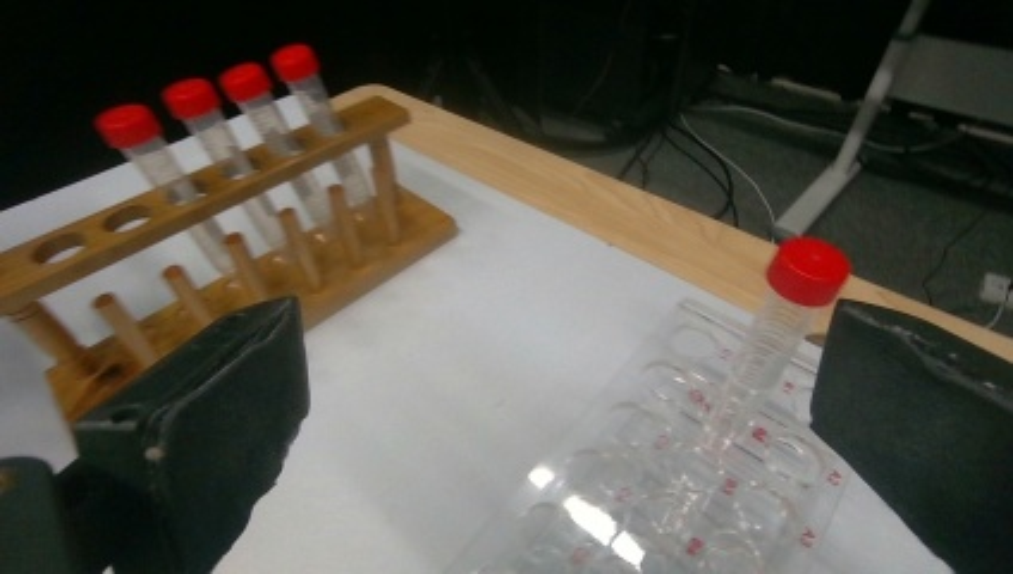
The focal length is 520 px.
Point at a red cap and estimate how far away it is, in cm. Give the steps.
Location: (811, 269)
Edge pixels: (793, 302), (823, 242)
Apparent span = √((823 - 793)² + (302 - 242)²) = 67 px
True span ≈ 2.1 cm
Depth = focal length × true span / apparent span = 520 × 2.1 / 67 = 16.3 cm
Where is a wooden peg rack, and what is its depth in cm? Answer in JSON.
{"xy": [335, 259], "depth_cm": 33.3}
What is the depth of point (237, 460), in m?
0.068
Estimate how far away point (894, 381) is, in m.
0.072
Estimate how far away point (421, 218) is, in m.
0.361
